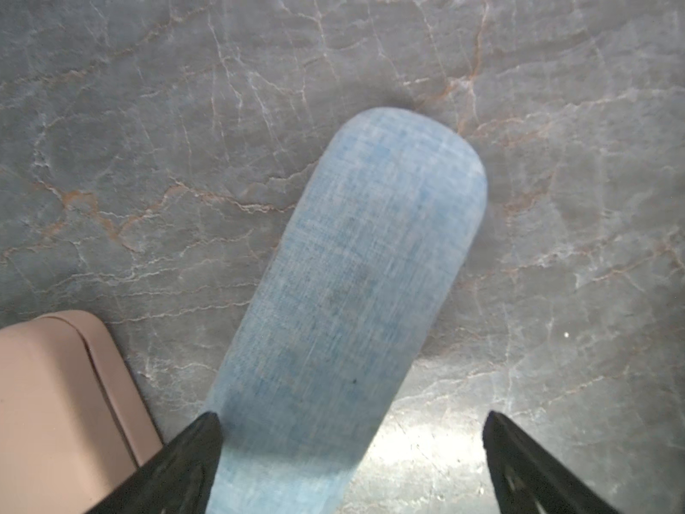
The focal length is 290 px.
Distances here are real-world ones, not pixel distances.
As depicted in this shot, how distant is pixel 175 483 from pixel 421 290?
0.271 ft

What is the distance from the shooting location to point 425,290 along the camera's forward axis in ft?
0.313

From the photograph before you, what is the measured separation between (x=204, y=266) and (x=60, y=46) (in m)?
0.111

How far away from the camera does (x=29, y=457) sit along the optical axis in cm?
11.0

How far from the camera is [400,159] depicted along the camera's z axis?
93 millimetres

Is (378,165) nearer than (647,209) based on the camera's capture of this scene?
Yes

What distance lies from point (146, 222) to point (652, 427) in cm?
24.9

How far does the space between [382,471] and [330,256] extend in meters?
0.105

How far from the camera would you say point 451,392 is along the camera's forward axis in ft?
0.428

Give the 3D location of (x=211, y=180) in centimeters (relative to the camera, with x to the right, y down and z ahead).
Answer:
(-5.9, -3.2, 13.3)

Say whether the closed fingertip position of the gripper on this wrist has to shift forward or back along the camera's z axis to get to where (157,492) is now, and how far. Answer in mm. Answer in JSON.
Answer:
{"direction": "back", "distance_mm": 29}

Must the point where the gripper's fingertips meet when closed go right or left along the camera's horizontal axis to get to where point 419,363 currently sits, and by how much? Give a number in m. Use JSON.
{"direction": "right", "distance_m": 0.032}

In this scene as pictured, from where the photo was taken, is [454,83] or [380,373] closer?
[380,373]

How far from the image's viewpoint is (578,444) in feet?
0.421

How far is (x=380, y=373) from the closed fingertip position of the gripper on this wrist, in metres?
0.017

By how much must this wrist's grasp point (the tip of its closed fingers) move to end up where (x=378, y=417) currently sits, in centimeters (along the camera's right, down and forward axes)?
(0.9, 0.1, 0.5)

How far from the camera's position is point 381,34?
0.126 meters

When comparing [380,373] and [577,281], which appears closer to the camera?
[380,373]

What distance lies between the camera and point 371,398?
0.096m

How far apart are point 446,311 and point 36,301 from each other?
0.626ft

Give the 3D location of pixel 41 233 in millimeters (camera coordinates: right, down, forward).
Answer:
(-138, -10, 138)

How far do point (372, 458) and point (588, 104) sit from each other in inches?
7.04

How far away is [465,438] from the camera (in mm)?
131

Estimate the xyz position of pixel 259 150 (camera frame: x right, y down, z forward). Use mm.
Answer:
(-37, -44, 131)

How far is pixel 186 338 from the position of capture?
13.6 cm
